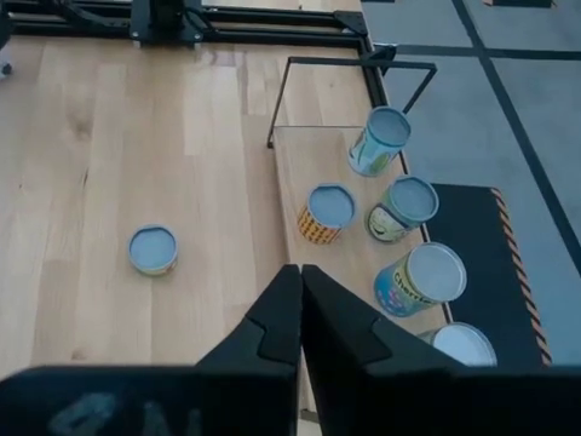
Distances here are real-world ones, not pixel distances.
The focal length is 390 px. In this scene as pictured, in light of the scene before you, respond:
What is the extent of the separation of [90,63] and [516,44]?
247.7cm

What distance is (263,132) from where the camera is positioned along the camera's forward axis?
0.653m

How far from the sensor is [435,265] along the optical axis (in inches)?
17.78

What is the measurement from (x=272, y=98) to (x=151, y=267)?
36.4cm

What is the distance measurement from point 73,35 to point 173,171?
1.081ft

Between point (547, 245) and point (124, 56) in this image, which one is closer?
point (124, 56)

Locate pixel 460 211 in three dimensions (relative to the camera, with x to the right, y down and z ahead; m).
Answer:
(0.713, -0.029, 1.715)

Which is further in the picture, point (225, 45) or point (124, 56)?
point (225, 45)

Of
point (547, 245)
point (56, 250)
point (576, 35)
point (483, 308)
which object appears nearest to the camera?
point (56, 250)

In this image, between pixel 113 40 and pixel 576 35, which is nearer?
pixel 113 40

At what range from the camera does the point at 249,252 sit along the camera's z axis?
1.838ft

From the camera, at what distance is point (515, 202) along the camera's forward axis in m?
1.837

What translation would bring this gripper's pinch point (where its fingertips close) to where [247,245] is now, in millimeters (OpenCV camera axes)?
(-64, 21, 454)

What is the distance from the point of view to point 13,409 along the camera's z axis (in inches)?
1.28

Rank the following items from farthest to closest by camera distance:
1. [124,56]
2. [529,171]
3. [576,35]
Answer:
[576,35], [529,171], [124,56]

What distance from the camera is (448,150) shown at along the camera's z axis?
1886 mm

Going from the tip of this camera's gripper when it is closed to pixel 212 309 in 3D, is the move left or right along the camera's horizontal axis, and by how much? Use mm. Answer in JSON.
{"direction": "left", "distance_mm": 106}

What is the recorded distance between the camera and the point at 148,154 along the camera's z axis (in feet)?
1.941

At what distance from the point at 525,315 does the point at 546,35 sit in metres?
1.810

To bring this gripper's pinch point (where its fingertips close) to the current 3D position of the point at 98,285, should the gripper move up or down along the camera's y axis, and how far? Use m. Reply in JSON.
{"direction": "down", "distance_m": 0.071}

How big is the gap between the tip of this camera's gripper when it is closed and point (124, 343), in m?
0.444

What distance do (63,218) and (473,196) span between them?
166.9cm

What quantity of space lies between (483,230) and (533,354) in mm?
494

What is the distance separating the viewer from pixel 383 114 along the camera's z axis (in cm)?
55.5

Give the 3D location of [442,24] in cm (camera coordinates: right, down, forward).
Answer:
(86.1, -110.2, 229.1)

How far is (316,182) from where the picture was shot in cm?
58.1

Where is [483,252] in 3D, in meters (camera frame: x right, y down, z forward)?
(0.778, 0.140, 1.654)
